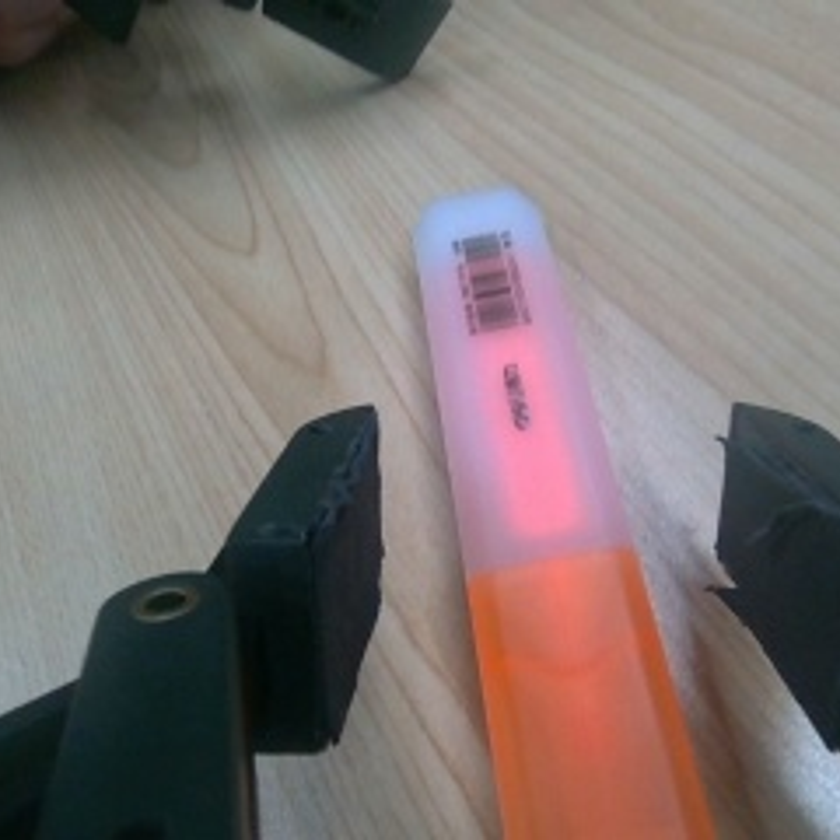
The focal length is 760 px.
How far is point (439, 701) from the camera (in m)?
0.111
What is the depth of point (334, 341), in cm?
15.1
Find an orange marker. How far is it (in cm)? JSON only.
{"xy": [537, 509], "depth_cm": 11.1}
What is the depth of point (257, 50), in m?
0.215
